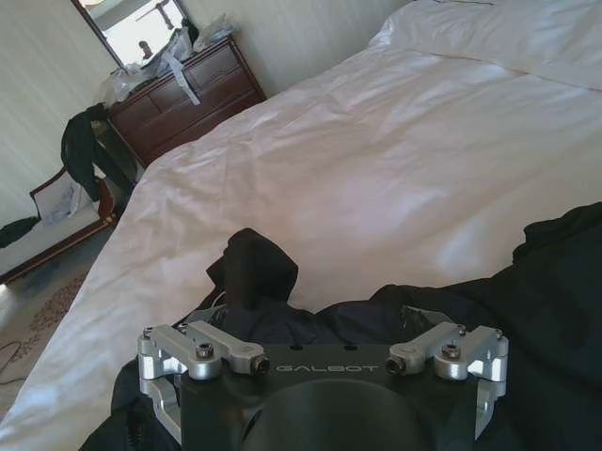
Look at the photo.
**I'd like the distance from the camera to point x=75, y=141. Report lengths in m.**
About 2.538 metres.

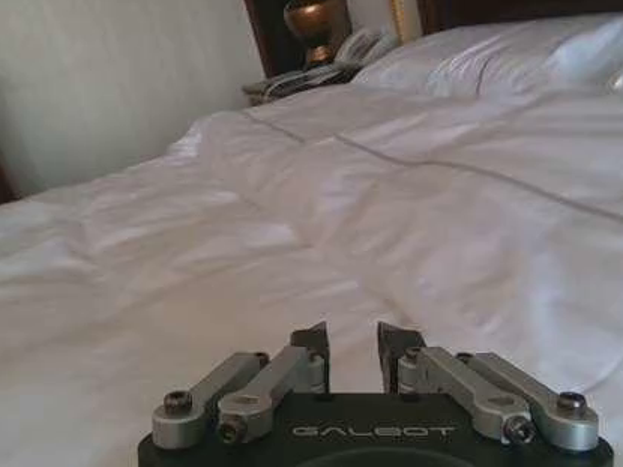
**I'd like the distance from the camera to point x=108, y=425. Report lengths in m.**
About 0.536 metres.

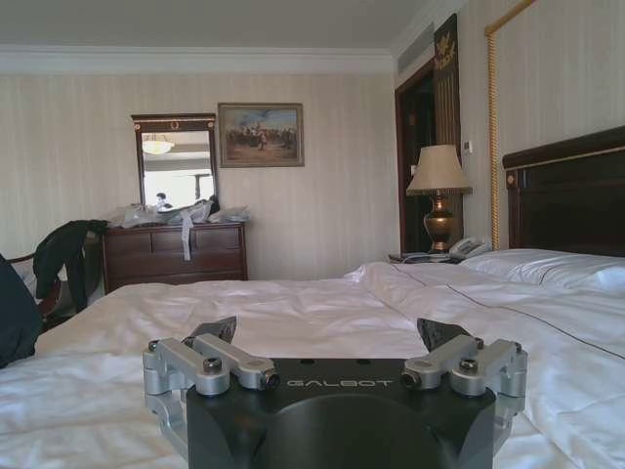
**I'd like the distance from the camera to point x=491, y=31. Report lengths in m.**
About 2.297 metres.

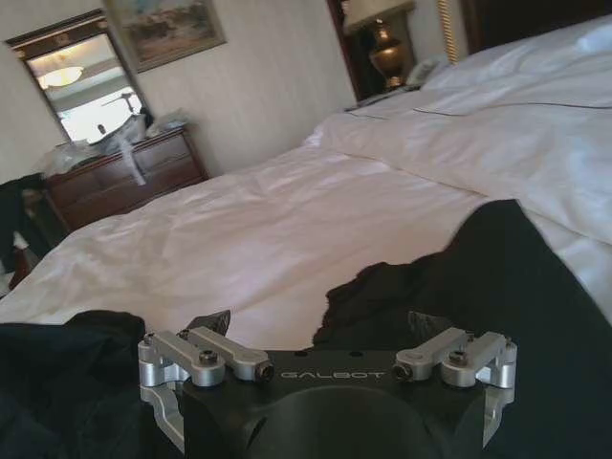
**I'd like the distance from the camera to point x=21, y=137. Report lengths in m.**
About 3.001 metres.

